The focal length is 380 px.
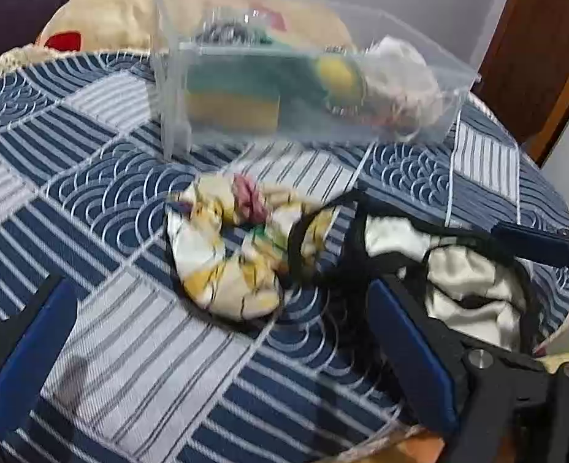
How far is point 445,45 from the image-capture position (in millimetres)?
1952

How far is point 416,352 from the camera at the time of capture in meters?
0.09

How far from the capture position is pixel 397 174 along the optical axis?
271 mm

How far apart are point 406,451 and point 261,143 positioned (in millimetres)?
207

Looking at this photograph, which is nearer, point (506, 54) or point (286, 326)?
point (286, 326)

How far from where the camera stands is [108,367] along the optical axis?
0.13 meters

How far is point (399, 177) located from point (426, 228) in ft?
0.29

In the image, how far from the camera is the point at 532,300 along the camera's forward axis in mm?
174

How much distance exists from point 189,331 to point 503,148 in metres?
0.34

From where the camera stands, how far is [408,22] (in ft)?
5.74

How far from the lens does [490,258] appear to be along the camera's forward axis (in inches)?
7.26

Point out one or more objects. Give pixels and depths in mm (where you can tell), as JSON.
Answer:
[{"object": "clear plastic bin", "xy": [417, 121]}, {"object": "blue patterned cloth", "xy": [75, 196], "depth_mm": 189}, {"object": "green-yellow sponge", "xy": [235, 101], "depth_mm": 216}]

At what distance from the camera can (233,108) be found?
0.22 m

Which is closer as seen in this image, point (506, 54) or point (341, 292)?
point (341, 292)

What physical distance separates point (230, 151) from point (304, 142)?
0.06m

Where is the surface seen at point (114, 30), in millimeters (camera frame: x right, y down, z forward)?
(-289, -346, 539)

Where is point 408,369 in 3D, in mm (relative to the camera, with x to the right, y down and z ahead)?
(34, 37, 92)

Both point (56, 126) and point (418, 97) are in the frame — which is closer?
point (56, 126)
